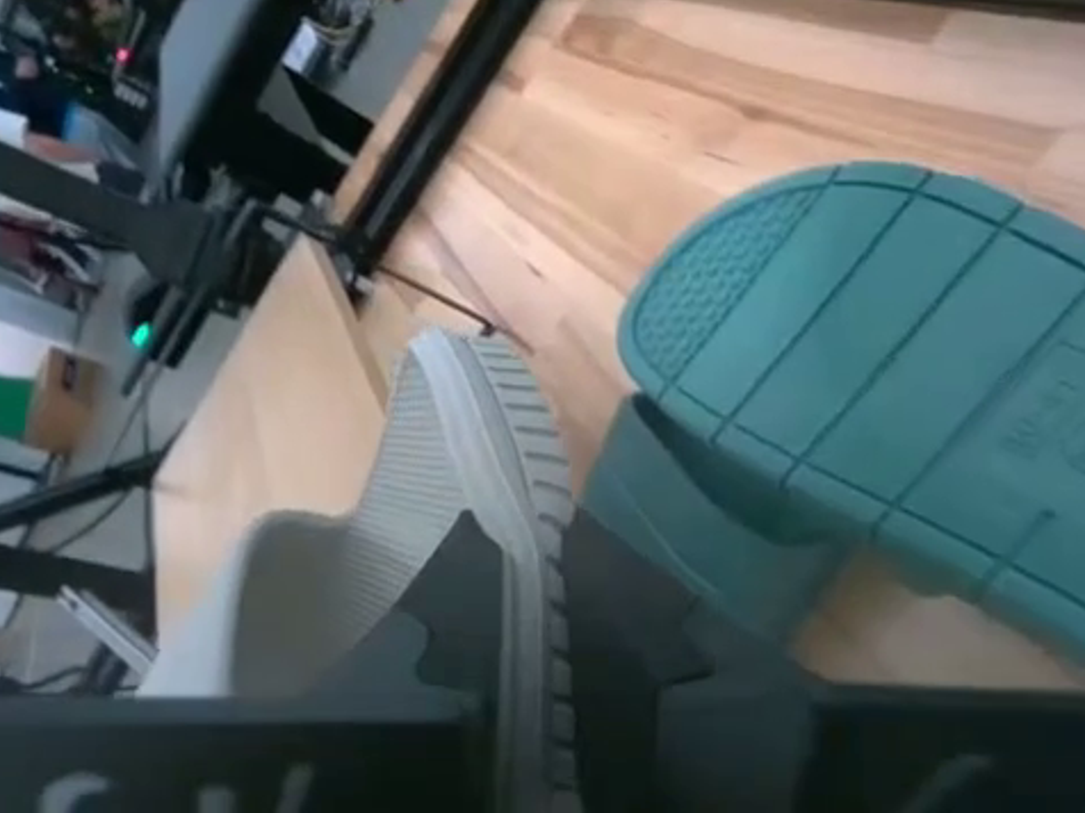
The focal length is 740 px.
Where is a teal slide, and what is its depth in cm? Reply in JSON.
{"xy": [906, 354], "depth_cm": 20.3}
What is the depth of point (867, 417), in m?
0.204
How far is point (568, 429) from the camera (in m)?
0.413
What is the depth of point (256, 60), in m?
0.843
